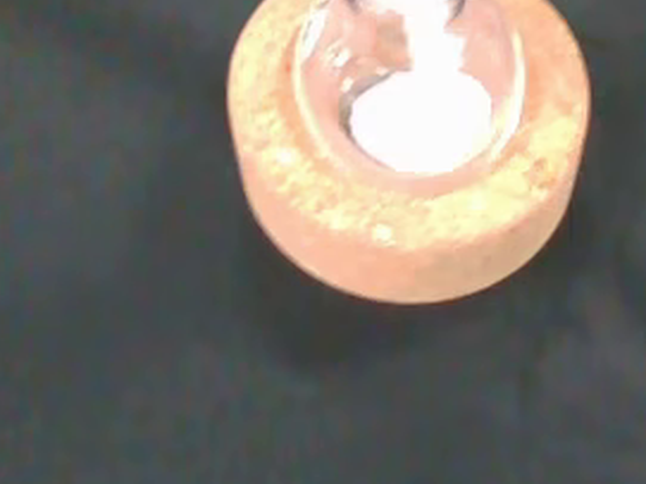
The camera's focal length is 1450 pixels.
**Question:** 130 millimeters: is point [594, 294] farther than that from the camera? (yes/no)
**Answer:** yes

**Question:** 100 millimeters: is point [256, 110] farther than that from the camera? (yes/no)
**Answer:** yes

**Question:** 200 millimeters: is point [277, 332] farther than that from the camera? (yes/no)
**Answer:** yes

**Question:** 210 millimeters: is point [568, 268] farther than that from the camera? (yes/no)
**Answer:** yes

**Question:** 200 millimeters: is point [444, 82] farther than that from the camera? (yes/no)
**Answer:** yes

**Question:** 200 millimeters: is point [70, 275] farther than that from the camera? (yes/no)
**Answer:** yes

